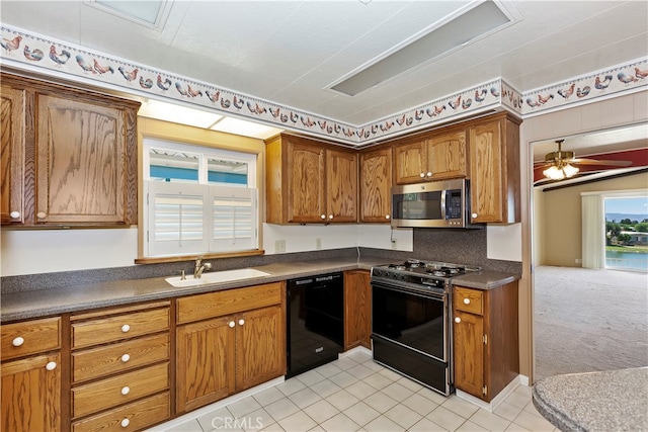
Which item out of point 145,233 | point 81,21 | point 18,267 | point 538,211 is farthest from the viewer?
point 538,211

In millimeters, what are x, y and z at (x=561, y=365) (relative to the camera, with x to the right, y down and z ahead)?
(2243, 1416, 2861)

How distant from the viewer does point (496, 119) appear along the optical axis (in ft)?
8.01

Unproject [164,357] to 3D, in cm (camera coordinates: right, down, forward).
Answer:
(-106, 94, 202)

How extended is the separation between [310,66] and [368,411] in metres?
2.52

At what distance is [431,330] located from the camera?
2480mm

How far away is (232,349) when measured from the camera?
229 centimetres

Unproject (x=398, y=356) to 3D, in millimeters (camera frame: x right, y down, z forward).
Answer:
(676, 1278, 2750)

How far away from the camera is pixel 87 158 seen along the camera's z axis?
6.32 feet

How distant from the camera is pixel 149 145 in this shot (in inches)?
100

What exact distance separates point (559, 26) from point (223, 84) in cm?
222

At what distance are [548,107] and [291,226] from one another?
8.38 feet

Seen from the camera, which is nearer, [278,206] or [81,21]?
[81,21]

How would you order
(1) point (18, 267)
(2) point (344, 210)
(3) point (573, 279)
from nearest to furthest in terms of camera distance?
(1) point (18, 267) → (2) point (344, 210) → (3) point (573, 279)

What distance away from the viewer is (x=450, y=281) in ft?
7.82

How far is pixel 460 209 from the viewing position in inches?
103

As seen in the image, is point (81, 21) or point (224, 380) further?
point (224, 380)

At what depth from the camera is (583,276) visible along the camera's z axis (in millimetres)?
7008

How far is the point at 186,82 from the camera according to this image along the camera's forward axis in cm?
226

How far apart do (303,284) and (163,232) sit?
1.27 metres

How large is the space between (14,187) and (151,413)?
159 centimetres

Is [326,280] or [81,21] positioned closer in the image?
[81,21]

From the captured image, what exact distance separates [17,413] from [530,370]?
11.4ft
